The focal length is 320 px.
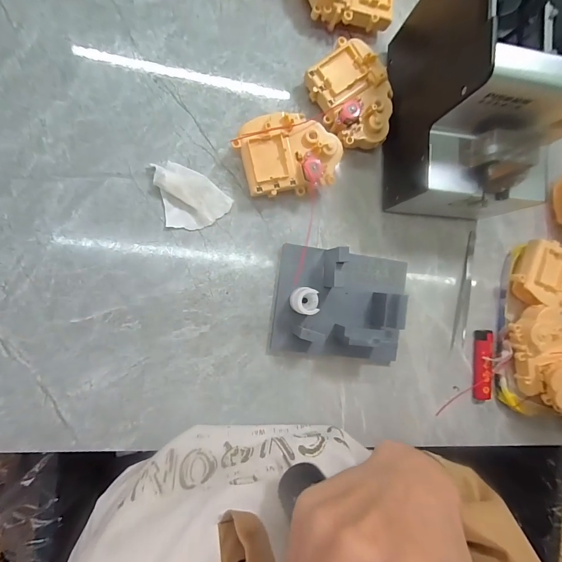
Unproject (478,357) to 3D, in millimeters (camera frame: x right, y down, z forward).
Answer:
(228, 89, 364)

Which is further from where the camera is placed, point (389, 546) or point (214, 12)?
point (214, 12)

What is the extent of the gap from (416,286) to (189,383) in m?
0.264

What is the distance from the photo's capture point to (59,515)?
13.73 inches

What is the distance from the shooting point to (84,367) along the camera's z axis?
29.0 centimetres

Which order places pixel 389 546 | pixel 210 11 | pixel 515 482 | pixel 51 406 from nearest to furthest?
pixel 389 546
pixel 51 406
pixel 210 11
pixel 515 482

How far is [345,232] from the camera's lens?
34.4 cm

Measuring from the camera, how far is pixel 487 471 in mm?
540

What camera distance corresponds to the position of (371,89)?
1.051 ft

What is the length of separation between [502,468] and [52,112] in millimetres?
784

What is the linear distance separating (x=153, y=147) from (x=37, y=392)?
0.816ft

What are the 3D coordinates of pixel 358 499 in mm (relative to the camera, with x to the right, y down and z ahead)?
(35, 99, 143)

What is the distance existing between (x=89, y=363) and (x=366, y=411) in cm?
28.5

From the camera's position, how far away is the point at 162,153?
12.09 inches

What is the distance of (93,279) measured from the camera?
293 millimetres

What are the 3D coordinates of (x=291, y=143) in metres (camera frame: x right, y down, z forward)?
(0.010, -0.133, 0.304)

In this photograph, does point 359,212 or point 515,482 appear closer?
point 359,212

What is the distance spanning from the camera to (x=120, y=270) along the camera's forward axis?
0.980 ft

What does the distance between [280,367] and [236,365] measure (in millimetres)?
46

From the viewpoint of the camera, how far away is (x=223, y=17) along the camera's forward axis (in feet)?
1.053

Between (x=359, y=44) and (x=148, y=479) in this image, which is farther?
(x=359, y=44)

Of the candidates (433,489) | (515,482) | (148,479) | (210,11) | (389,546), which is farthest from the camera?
(515,482)

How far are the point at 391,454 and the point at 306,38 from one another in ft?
1.289
